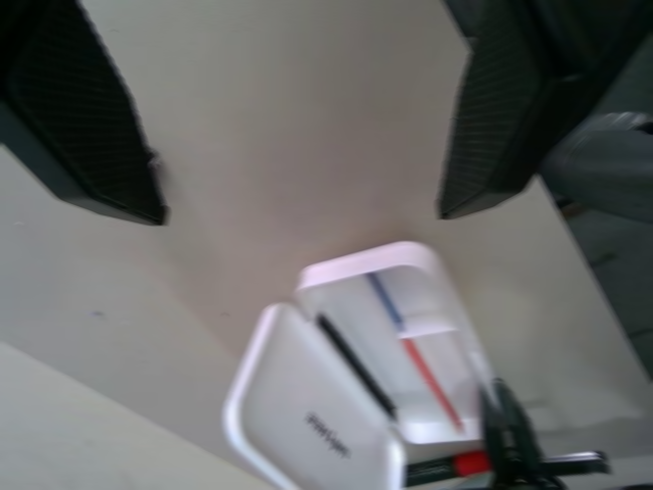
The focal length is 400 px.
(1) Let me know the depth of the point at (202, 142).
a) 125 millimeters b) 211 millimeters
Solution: b
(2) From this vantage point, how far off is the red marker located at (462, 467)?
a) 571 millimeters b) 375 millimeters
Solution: b
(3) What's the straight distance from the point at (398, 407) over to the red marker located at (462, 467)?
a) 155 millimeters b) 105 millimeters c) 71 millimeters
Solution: b
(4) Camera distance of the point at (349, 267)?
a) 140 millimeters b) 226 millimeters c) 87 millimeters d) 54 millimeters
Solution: b
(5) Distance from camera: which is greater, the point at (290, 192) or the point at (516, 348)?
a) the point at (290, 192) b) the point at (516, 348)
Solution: b
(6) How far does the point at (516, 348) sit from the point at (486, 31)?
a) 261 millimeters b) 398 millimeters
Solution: a
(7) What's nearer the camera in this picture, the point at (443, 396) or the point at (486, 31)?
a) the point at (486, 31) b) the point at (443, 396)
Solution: a
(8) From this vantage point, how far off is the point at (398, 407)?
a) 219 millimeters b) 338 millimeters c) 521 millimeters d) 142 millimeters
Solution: b
